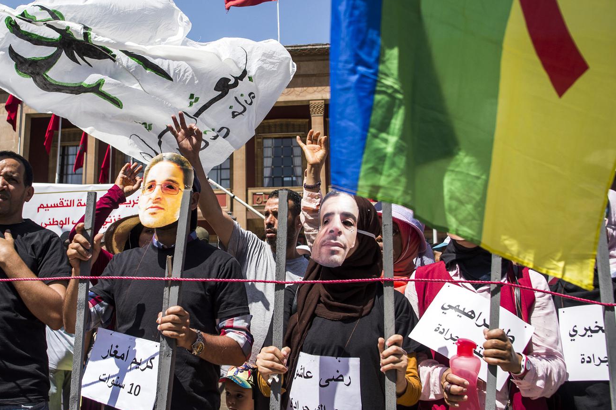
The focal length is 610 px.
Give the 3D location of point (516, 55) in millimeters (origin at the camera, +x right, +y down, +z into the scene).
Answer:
(733, -525, 2138)

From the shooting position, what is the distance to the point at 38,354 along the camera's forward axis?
3.06 m

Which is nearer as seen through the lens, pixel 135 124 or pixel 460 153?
pixel 460 153

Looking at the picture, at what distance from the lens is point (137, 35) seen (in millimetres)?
4503

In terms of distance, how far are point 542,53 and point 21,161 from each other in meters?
2.74

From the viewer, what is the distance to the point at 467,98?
2.17 metres

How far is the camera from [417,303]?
301 cm

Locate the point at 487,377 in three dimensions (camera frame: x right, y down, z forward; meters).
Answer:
(0.68, 0.66, 2.34)

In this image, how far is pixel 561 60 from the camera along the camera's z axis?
209cm

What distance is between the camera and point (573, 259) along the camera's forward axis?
7.02 ft

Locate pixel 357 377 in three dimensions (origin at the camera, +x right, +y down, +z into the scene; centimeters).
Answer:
(20, 70, 252)

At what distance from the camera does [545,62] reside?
2114mm

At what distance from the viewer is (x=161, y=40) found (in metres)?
4.64

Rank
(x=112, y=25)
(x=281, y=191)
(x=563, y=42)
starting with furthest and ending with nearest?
(x=112, y=25) > (x=281, y=191) > (x=563, y=42)

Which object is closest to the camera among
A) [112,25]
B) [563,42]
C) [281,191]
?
[563,42]

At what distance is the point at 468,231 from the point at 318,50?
2013 cm

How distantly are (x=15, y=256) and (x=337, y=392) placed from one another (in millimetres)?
1689

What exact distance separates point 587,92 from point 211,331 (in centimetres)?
187

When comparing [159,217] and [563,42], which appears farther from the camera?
[159,217]

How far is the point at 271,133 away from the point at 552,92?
2233 centimetres

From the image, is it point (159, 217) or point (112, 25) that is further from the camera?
point (112, 25)

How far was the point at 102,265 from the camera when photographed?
4.09m

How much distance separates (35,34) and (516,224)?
3535mm
